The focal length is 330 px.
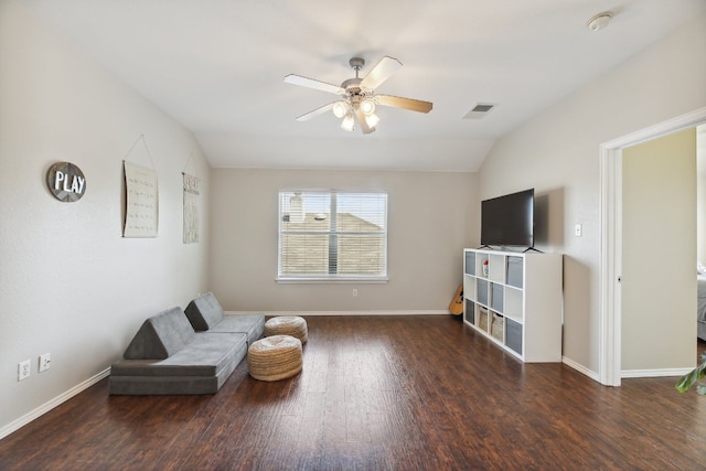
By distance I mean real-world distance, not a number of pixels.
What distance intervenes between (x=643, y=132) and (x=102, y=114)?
4426mm

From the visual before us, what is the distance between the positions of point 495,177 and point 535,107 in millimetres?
1443

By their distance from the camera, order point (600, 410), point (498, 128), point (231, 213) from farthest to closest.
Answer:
point (231, 213) > point (498, 128) > point (600, 410)

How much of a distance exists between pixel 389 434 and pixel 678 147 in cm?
364

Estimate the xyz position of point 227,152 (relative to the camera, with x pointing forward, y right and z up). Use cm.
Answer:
(513, -192, 127)

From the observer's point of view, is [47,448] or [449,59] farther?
[449,59]

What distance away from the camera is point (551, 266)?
3477mm

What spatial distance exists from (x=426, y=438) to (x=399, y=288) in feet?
11.5

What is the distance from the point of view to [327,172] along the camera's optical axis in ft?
18.2

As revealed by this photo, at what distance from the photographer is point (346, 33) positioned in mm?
2322

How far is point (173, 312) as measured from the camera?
131 inches

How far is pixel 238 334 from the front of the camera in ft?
11.7

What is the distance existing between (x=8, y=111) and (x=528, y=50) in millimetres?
3551

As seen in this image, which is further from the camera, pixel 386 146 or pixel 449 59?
pixel 386 146

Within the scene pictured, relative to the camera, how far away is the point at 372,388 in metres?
2.83

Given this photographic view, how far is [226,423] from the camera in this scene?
2281 mm

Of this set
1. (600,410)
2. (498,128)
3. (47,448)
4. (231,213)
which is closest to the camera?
(47,448)

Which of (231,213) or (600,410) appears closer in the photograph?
(600,410)

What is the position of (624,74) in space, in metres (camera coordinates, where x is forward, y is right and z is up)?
(2.74, 2.23, 1.32)

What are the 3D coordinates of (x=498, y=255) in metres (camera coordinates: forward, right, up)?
(4.16, 1.80, -0.25)

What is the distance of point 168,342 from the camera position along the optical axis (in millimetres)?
2943

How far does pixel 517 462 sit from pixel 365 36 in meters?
2.84

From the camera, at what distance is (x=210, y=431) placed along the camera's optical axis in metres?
2.17
